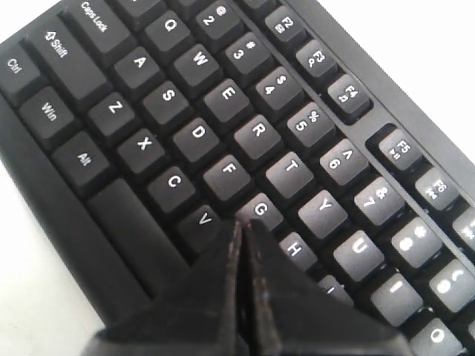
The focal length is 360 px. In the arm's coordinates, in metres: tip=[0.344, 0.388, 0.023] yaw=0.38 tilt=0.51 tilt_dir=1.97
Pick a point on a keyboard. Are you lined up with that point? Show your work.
Keyboard: pixel (160, 119)
Going straight down, the gripper lands at: (240, 260)
Offset right in the image ~ -0.032 m
Offset up in the image ~ 0.054 m
Image right, in the arm's axes = (cos(yaw), sin(yaw)) = (cos(0.38), sin(0.38)) = (0.929, 0.371)
Image up, in the arm's axes = (-sin(yaw), cos(yaw)) = (-0.371, 0.929)
Move = offset right * image right + offset up * image up = -0.032 * (0.929, 0.371) + 0.054 * (-0.371, 0.929) = (-0.050, 0.038) m
Goal = tip + move = (0.344, 0.388) + (-0.050, 0.038) = (0.294, 0.426) m
Distance to move = sqrt((-0.050)**2 + 0.038**2) = 0.063 m
Lined up (within 0.02 m)? 0.063 >= 0.02, so no
